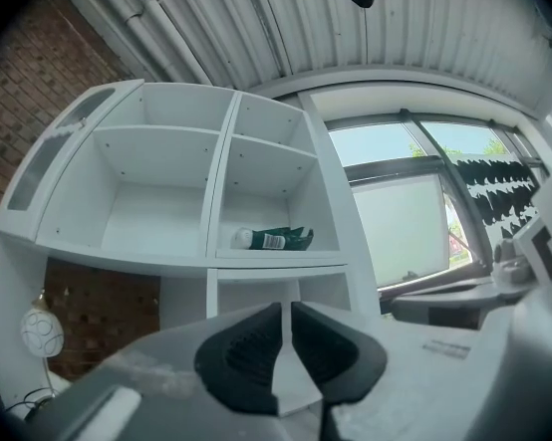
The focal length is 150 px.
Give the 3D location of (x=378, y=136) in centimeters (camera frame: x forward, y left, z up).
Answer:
(108.5, -89.8, 75.3)

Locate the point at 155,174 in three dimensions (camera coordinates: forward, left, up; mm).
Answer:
(419, 399, 154)

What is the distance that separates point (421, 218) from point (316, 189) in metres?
0.96

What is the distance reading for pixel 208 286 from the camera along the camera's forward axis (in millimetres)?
200

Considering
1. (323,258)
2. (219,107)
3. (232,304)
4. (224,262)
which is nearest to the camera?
(224,262)

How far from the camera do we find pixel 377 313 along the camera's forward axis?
39.6 cm

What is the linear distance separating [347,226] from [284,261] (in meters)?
0.39

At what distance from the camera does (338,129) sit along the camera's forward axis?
121.9 cm

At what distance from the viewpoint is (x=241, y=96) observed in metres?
0.46

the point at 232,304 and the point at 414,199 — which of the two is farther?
the point at 414,199

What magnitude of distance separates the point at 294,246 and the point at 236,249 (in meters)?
0.11

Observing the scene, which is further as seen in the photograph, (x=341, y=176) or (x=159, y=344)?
(x=341, y=176)

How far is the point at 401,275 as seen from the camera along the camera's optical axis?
74.7 cm

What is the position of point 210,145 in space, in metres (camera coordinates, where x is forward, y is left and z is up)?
(0.360, 0.172, 0.198)

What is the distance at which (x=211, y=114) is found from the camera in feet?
1.75

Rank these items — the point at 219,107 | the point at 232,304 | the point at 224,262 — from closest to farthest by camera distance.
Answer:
the point at 224,262, the point at 232,304, the point at 219,107

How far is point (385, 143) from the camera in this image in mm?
1044

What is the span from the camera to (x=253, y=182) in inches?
20.04

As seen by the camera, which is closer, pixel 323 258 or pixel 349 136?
pixel 323 258

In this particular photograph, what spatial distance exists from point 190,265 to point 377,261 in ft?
3.30

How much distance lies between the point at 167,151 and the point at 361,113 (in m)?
1.57

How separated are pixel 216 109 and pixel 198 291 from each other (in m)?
0.76

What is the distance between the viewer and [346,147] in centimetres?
113.9
